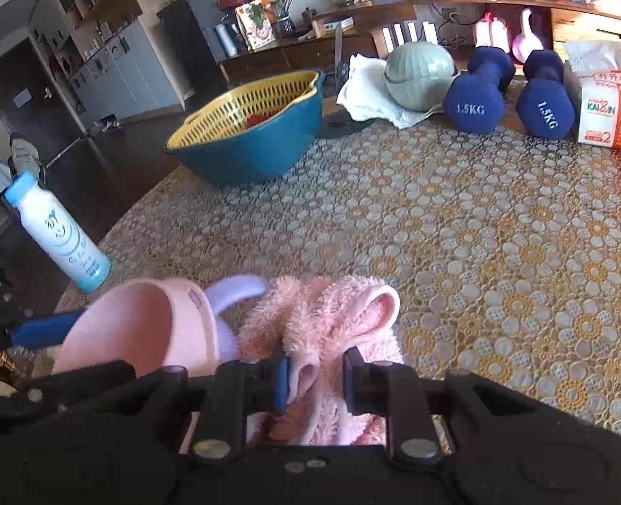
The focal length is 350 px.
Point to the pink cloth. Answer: x=324, y=316
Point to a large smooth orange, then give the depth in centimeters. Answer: Large smooth orange not visible.
